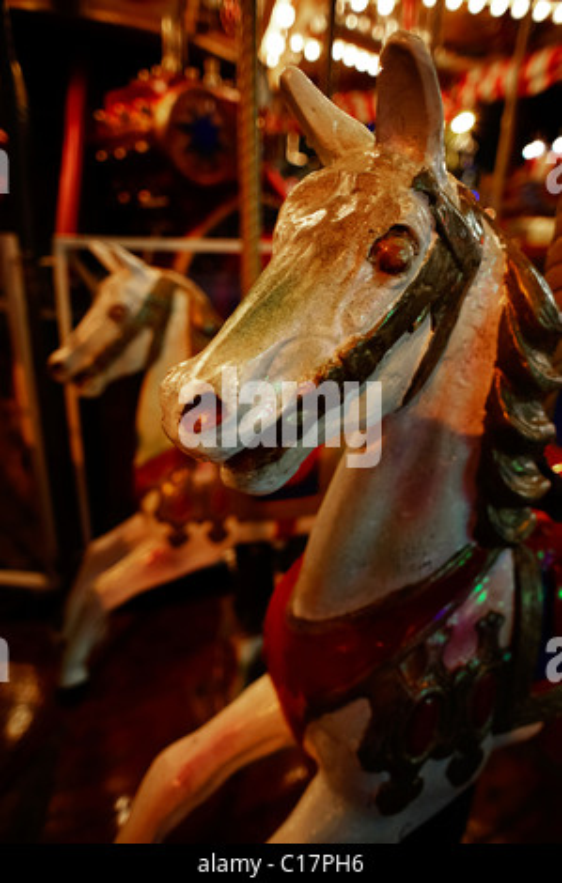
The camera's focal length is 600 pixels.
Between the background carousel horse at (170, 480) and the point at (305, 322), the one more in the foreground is the point at (305, 322).
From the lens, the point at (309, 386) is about 397 mm away.
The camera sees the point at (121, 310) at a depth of 1206 mm.
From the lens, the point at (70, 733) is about 1134 mm away.
